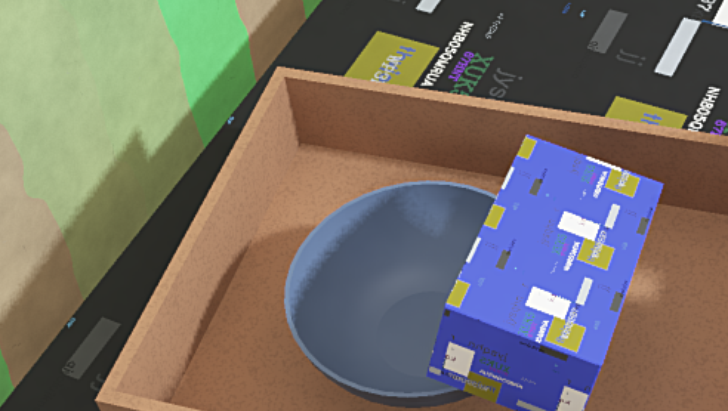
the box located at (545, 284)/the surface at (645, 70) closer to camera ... The box located at (545, 284)
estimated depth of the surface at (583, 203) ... 84.5 cm
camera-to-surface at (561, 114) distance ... 96.6 cm
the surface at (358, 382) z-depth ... 90.8 cm
